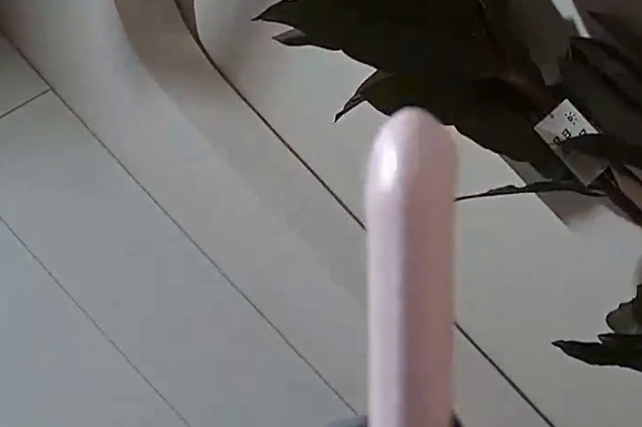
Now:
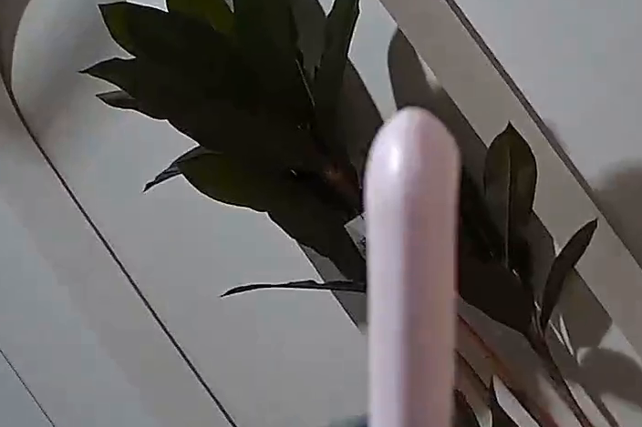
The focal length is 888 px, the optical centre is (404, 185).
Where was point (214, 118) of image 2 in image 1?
[387, 41]
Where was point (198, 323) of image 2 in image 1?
hidden
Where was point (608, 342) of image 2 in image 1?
out of view
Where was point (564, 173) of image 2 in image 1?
out of view
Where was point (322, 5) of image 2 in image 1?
out of view
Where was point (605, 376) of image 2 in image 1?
out of view
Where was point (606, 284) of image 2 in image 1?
out of view
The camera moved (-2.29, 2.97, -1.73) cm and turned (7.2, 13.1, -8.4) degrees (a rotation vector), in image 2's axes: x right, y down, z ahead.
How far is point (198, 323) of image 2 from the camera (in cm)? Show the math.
Match in image 1: hidden, so can't triangulate
Estimated depth ≈ 231.0 cm
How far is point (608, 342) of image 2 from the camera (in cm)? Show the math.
Match in image 1: out of view, so can't triangulate
Estimated depth ≈ 148.1 cm
